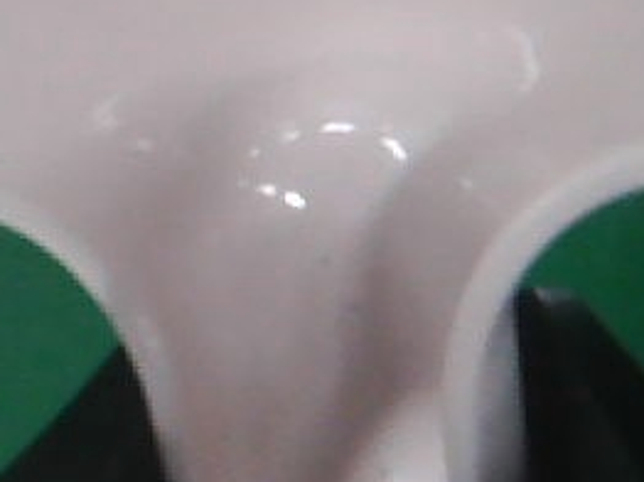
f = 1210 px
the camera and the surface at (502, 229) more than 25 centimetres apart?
No.

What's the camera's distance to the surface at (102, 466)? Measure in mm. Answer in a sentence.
The distance from the camera to the surface at (102, 466) is 89 millimetres.

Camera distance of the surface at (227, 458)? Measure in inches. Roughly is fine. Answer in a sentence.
In camera coordinates, the surface at (227, 458) has a depth of 4 inches.

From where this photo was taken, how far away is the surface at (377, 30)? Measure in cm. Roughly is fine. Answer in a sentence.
The depth of the surface at (377, 30) is 12 centimetres.

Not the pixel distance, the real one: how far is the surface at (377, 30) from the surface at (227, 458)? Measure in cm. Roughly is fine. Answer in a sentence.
In the real scene, the surface at (377, 30) and the surface at (227, 458) are separated by 5 centimetres, point to point.

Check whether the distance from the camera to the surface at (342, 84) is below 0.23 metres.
Yes.

